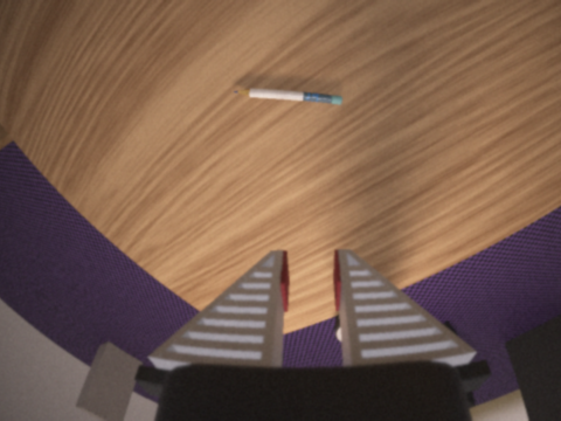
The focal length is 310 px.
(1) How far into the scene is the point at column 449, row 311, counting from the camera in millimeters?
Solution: 1598 millimetres
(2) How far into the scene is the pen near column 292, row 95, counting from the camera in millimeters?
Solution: 244 millimetres
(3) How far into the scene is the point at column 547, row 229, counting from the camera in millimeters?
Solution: 1148 millimetres
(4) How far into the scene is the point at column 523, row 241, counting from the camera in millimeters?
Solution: 1214 millimetres
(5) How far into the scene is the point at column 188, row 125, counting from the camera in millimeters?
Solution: 281 millimetres
